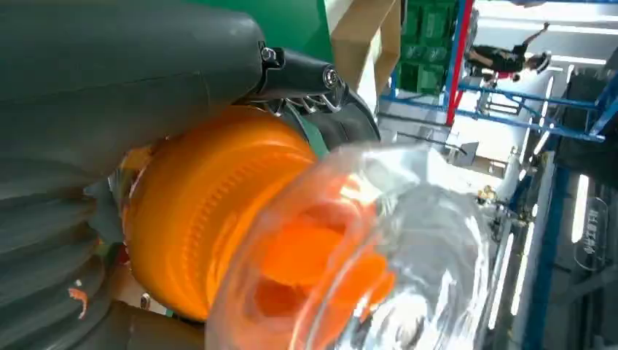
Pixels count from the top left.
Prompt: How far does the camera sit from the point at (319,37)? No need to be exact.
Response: ~765 mm

